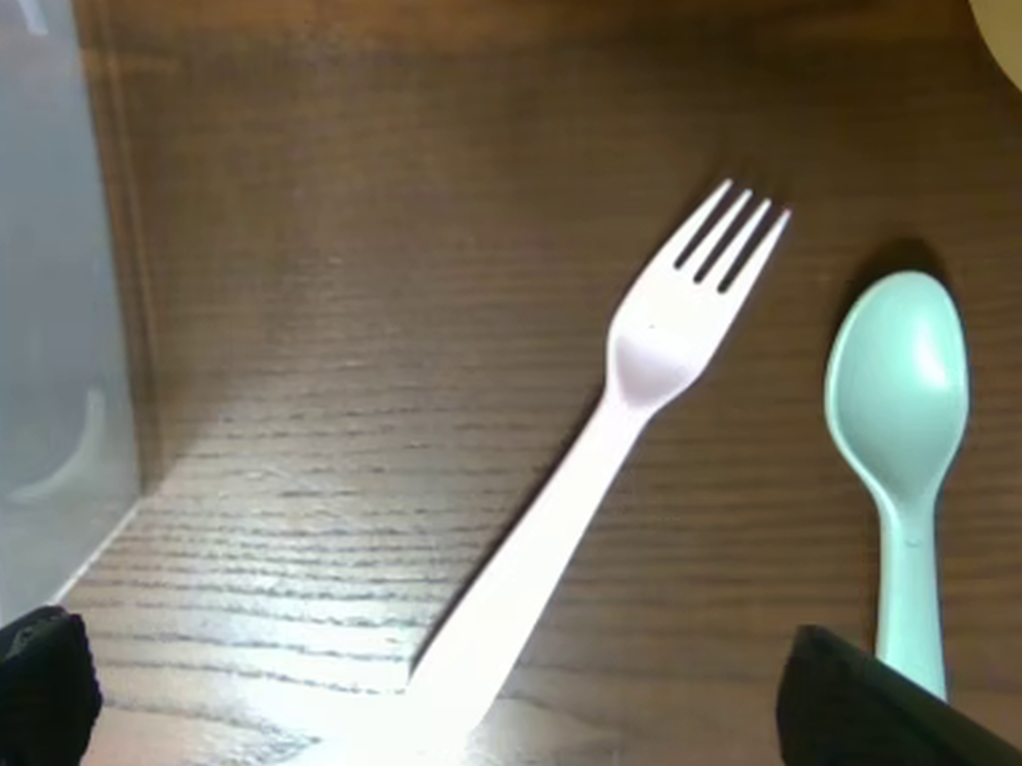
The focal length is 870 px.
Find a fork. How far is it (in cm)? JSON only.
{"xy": [695, 281], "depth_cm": 21.1}
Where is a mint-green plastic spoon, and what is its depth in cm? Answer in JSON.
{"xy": [897, 393], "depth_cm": 20.5}
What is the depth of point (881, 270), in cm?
21.0
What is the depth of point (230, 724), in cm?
24.4
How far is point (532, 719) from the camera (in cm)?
23.7
